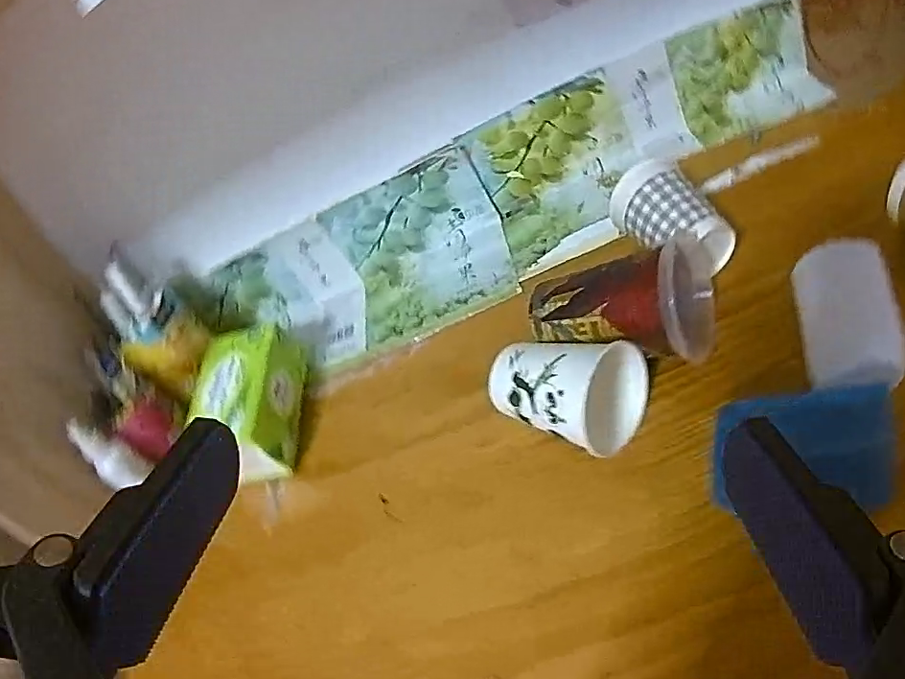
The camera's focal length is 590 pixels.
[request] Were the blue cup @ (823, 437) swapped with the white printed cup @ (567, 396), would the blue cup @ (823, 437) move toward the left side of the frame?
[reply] yes
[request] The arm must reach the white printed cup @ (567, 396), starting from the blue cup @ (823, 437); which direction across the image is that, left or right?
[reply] left
